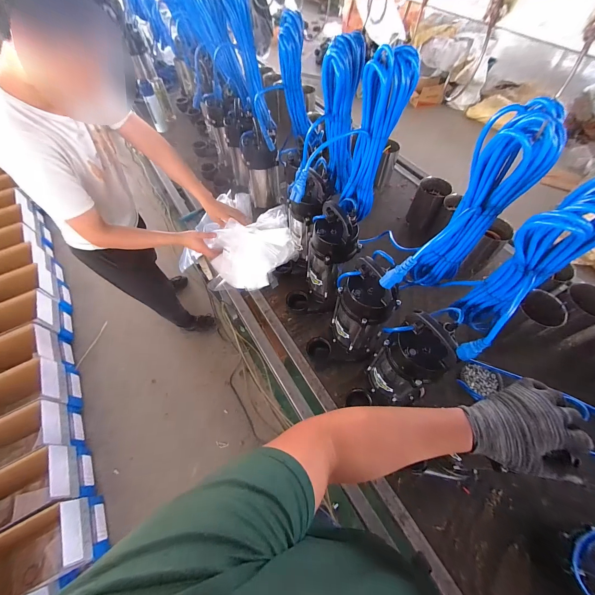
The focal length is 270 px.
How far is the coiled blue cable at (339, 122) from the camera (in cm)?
60.4
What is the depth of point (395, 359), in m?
0.539
